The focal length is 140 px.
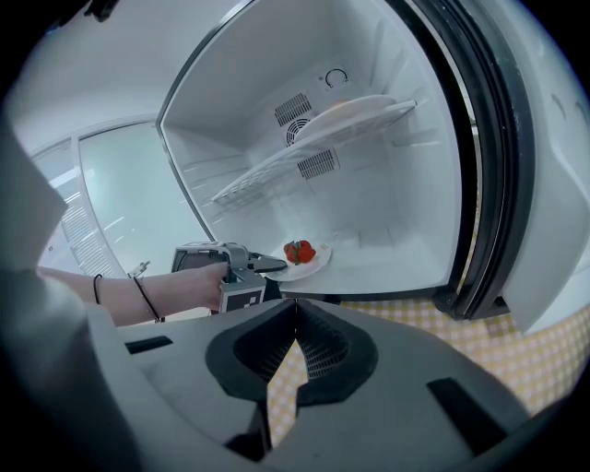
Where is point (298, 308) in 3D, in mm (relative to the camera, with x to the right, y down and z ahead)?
(1, 56, 97)

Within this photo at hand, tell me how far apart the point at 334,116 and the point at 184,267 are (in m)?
0.26

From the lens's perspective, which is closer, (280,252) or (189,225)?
(280,252)

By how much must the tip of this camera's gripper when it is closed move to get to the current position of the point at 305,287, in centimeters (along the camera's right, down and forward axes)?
(2.4, 4.7, 14.1)

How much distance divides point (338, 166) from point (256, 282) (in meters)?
0.29

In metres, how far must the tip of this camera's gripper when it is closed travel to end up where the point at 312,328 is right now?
0.03

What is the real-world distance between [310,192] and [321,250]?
153 millimetres

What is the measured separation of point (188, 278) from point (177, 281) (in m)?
0.01

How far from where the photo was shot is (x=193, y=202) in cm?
23.4

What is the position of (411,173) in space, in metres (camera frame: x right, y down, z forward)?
(0.183, -0.094, 0.175)

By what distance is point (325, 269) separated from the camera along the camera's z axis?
0.862 ft

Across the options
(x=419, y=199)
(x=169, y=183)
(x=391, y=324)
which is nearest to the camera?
(x=391, y=324)

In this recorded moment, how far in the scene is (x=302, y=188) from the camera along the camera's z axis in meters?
0.36

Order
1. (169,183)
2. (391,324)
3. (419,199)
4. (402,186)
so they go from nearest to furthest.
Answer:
(391,324)
(419,199)
(402,186)
(169,183)

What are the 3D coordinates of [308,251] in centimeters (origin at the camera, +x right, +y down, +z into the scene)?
(2.5, 3.8, 28.8)

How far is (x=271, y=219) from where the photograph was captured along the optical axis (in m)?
0.41

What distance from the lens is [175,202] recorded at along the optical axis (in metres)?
1.09

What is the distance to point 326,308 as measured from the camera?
0.287 ft

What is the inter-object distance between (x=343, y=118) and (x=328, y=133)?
0.076ft

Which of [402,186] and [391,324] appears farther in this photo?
[402,186]

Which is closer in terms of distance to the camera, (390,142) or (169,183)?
(390,142)

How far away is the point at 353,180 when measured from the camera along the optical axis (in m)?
0.30

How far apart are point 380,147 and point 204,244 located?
368mm

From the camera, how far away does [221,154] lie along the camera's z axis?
289 millimetres

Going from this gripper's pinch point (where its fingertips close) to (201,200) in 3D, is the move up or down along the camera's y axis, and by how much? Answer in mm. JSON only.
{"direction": "up", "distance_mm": 118}

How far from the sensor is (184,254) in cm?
16.1

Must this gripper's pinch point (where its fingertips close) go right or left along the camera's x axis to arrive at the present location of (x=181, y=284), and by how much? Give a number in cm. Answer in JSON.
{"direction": "left", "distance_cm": 12.0}
